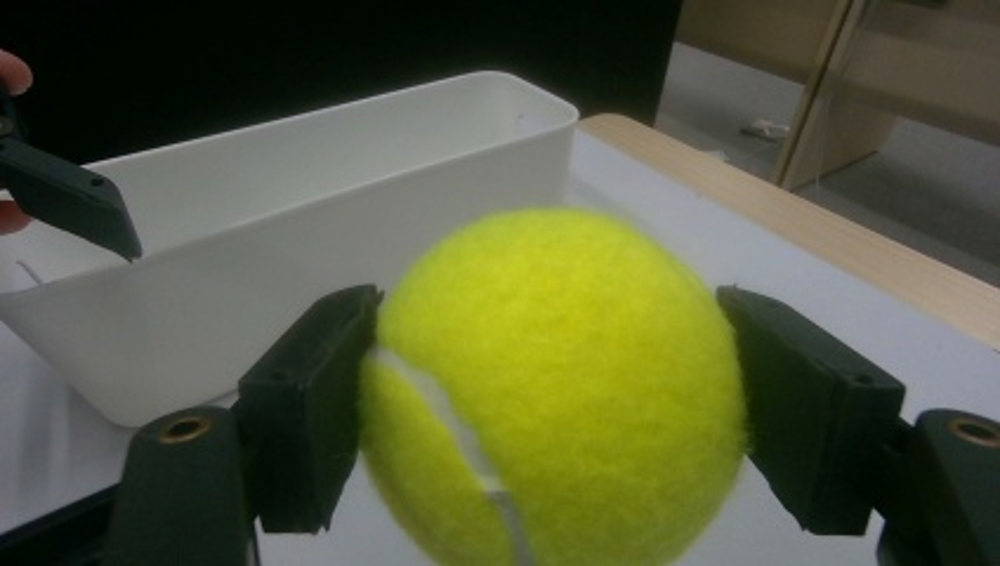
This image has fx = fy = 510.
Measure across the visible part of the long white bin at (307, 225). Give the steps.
Real size ≈ 28.5 cm
Opposite edges: (34, 349), (513, 75)
Apparent size = √((513 − 34)² + (349 − 75)²) = 552 px
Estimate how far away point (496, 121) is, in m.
0.355
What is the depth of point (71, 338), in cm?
19.5
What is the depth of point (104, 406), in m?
0.224
